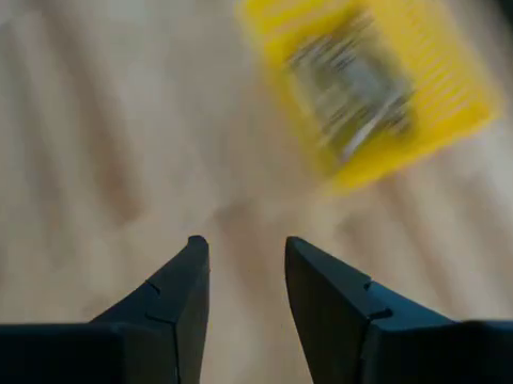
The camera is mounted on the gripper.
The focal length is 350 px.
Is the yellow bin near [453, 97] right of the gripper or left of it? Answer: right
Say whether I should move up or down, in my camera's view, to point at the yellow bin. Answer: up
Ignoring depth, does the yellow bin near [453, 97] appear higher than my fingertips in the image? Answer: yes
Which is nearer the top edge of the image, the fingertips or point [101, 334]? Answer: the fingertips
